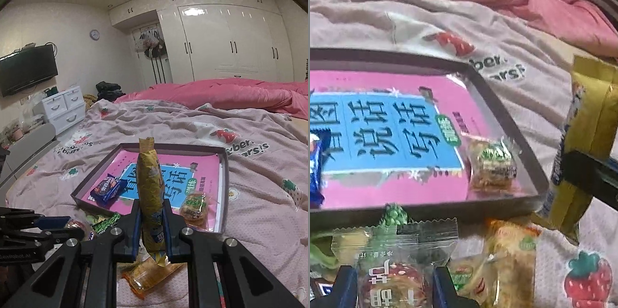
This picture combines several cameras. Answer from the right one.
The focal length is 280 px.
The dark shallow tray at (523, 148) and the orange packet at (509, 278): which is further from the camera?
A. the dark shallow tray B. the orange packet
A.
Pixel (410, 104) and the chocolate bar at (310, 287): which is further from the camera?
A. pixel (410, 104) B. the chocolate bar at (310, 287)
A.
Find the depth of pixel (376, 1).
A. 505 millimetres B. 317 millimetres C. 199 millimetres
A.
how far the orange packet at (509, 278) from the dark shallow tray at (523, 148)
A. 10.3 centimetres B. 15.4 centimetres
B.
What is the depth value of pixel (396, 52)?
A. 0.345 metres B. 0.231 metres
A.
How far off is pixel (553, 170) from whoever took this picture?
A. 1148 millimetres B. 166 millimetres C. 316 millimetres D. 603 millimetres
B.
